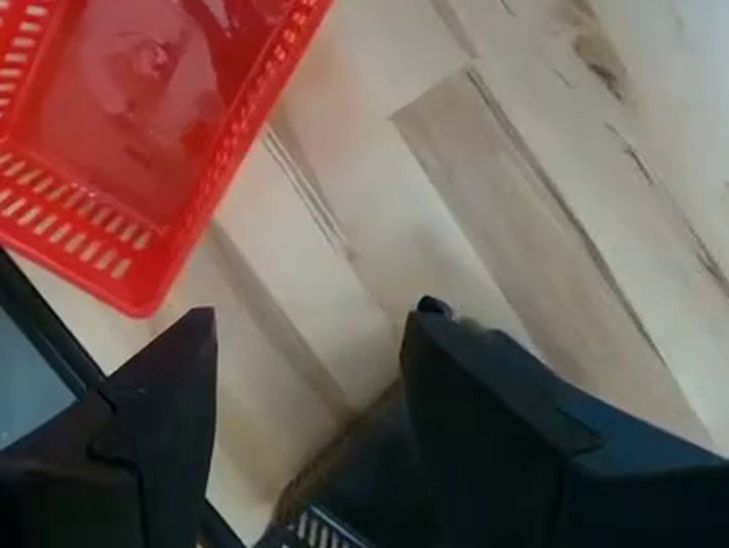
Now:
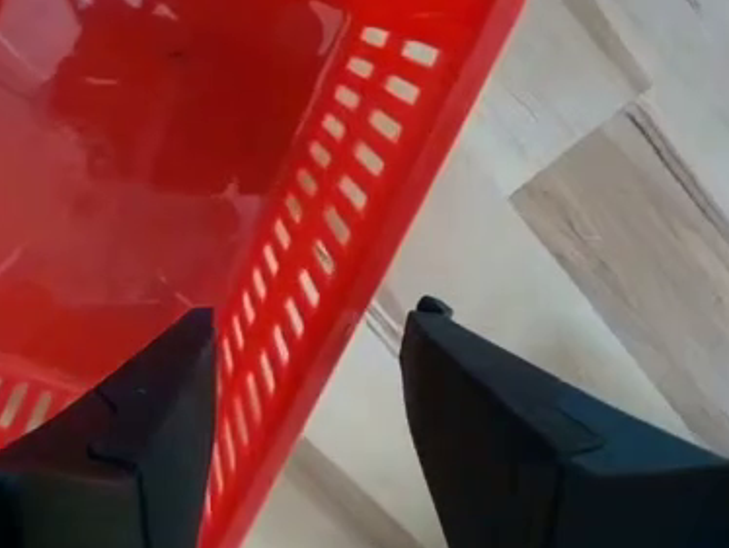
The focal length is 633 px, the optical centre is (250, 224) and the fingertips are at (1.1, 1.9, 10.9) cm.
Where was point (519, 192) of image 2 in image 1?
[397, 115]
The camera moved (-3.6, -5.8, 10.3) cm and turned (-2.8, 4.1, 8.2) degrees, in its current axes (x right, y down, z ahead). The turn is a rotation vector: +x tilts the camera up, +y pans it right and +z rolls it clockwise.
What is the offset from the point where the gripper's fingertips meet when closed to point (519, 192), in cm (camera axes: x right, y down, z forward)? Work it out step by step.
In image 1: (397, 115)
Lens distortion: small
With the camera's turn undone = (397, 115) rotated by (2.8, -4.1, -8.2) degrees = (332, 68)
Disparity in x = 332 - 519 = -187 px
Pixels from centre = 332 - 250 = 82 px
Depth = (focal length × move right - pixels from centre × move ahead) / disparity = (633 × (-3.6) - 82 × 10.3) / (-187) = (-2278.8 - 844.6) / (-187) = -3123.4 / (-187) = 16.7 cm
Right of the camera = (x - centre x) × depth / focal length = (519 - 250) × 16.7 / 633 = 7.1 cm
Down from the camera = (y - centre y) × depth / focal length = (192 - 224) × 16.7 / 633 = -0.8 cm
From the fingertips = (right, down, depth) - fingertips = (7.1, -0.8, 16.7) - (1.1, 1.9, 10.9) = (6.0, -2.7, 5.8) cm
Between the fingers? no
